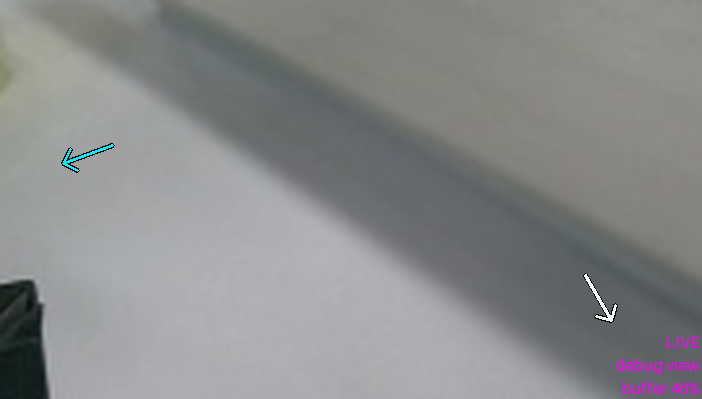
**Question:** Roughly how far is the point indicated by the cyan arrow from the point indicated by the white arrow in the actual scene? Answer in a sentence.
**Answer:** The estimated distance from the point indicated by the white arrow to the point indicated by the cyan arrow is 8.7 inches.

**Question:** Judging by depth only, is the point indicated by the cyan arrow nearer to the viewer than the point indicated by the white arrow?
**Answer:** no

